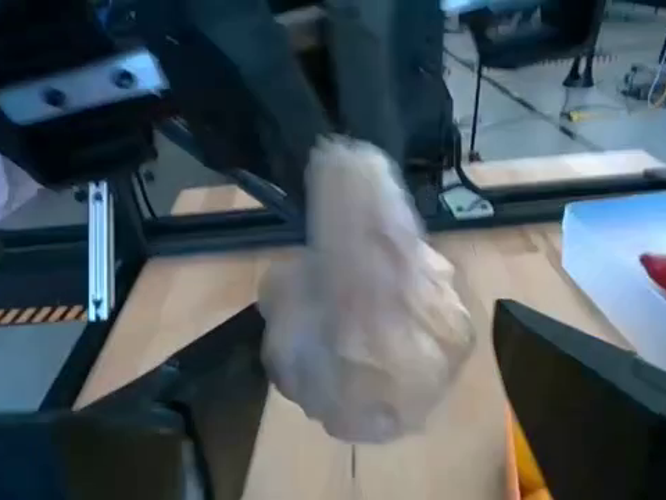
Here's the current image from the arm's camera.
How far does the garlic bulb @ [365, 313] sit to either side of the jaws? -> Looks like 0.2 in left.
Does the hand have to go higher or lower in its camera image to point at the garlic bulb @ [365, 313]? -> I'd say up.
